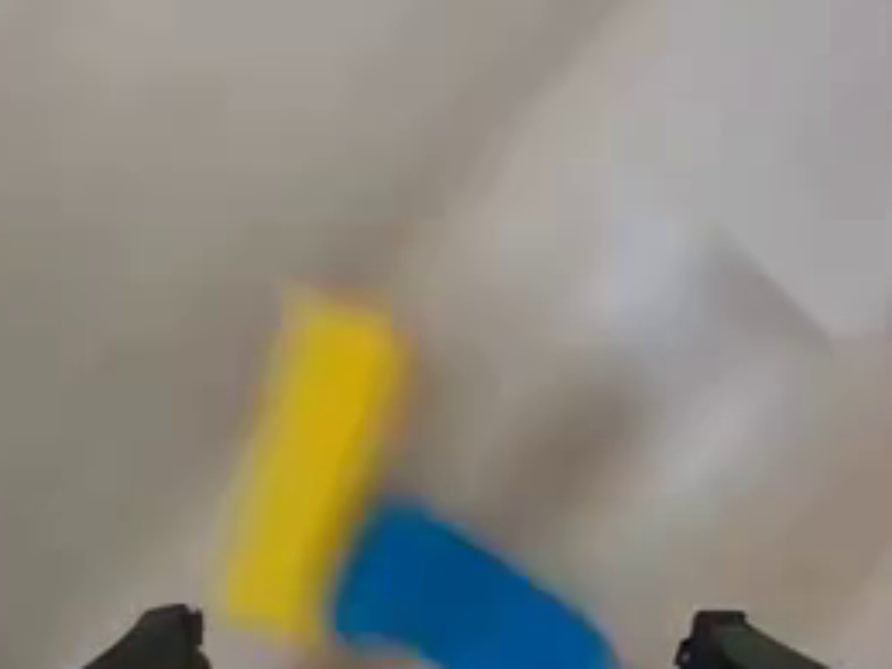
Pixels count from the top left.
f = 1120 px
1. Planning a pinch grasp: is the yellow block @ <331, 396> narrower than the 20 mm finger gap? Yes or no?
no
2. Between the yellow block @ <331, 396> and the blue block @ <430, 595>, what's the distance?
about 51 mm
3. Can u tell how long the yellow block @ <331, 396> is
about 76 mm
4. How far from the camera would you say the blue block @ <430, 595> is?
about 254 mm
